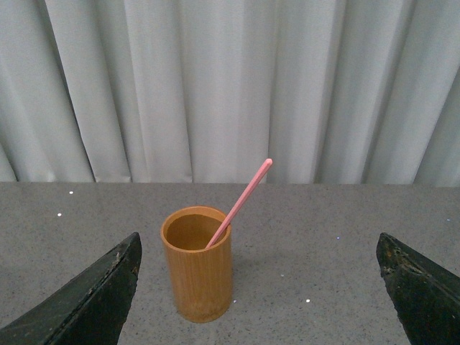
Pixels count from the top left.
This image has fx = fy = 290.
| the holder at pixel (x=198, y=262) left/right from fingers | 4cm to the left |
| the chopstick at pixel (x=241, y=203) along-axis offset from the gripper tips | 18cm |
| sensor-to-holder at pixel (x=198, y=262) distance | 31cm |
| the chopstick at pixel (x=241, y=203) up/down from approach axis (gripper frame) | 11cm down |
